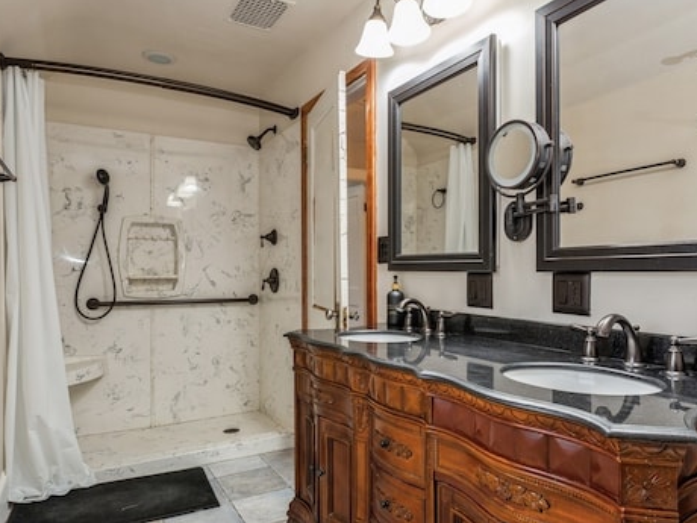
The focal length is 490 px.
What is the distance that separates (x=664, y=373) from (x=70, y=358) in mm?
3373

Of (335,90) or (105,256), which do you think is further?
(105,256)

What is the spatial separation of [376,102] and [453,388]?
5.18 feet

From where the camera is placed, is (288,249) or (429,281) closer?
(429,281)

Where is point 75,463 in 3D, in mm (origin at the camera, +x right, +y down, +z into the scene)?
(-1439, 1059, 2712)

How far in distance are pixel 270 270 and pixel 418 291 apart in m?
1.72

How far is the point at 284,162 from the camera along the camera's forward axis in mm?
3366

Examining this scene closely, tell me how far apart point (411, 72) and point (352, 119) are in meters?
0.65

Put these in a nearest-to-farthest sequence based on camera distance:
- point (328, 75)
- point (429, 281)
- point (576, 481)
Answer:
point (576, 481) < point (429, 281) < point (328, 75)

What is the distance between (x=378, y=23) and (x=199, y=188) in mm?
2195

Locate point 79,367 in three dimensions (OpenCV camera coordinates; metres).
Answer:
(-1.65, 0.65, 3.14)

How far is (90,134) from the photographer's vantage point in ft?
11.0

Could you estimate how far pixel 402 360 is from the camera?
4.51 ft

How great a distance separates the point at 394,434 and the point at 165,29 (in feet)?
8.35

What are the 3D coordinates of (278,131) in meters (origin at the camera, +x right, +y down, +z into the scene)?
(-0.49, -0.92, 3.47)

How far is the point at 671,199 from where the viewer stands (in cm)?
118

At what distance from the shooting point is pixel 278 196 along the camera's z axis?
348 centimetres

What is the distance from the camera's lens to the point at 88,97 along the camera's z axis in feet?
11.0

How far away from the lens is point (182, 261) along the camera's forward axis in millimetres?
3651

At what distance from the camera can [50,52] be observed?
9.89ft

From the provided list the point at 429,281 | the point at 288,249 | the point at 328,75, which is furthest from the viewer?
the point at 288,249

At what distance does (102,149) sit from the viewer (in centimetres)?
340

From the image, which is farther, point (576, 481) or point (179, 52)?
point (179, 52)
